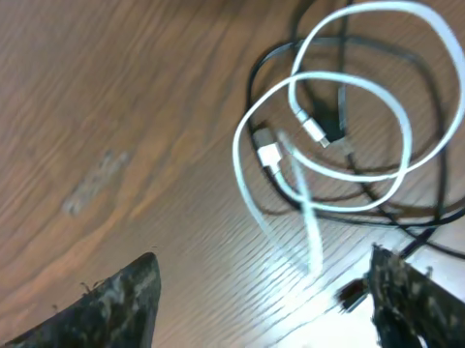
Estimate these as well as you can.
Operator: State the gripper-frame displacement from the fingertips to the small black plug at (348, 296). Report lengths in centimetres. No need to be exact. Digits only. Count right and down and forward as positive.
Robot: 7, 13, 12
